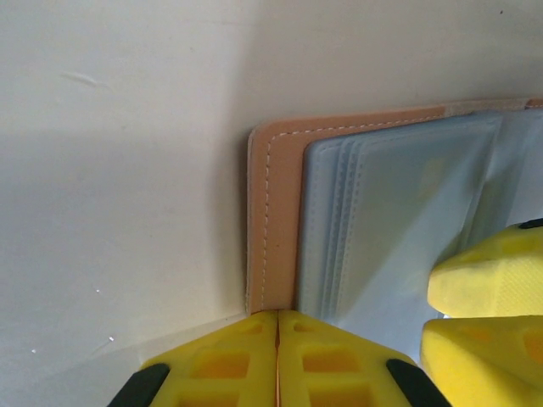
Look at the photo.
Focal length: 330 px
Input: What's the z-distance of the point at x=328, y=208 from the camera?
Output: The depth of the point at x=328, y=208 is 78 millimeters.
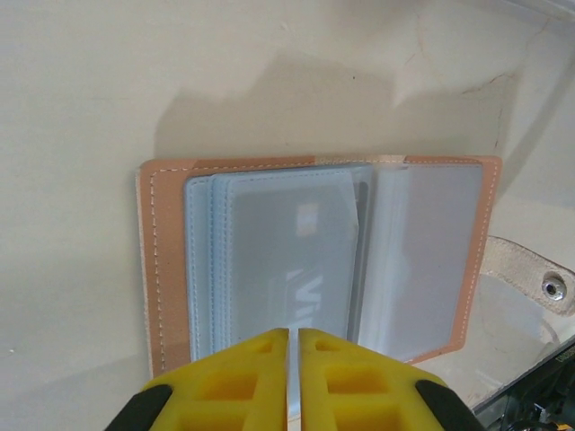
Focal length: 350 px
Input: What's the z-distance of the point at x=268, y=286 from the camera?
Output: The depth of the point at x=268, y=286 is 115 millimeters.
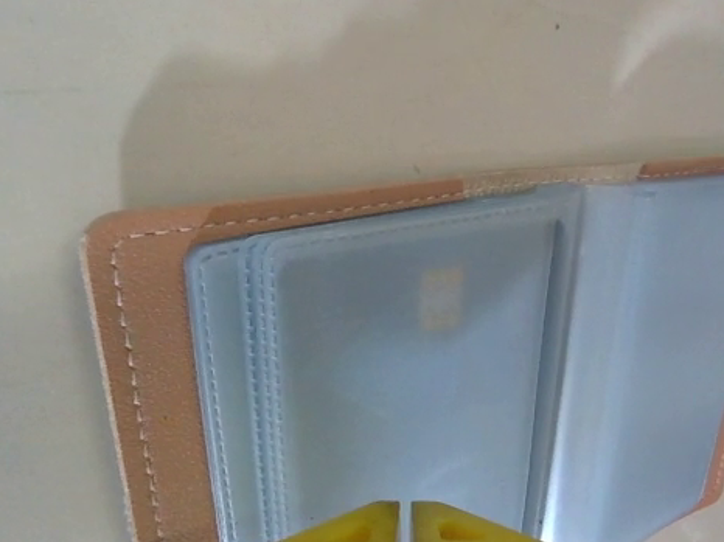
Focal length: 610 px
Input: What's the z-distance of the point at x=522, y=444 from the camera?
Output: The depth of the point at x=522, y=444 is 125 millimeters.
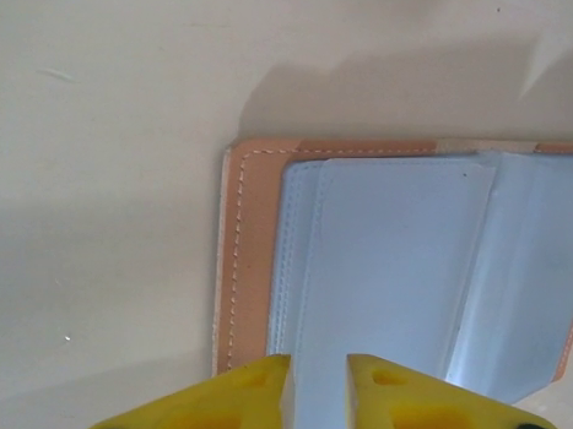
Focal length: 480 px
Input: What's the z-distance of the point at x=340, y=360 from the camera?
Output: The depth of the point at x=340, y=360 is 136 millimeters.
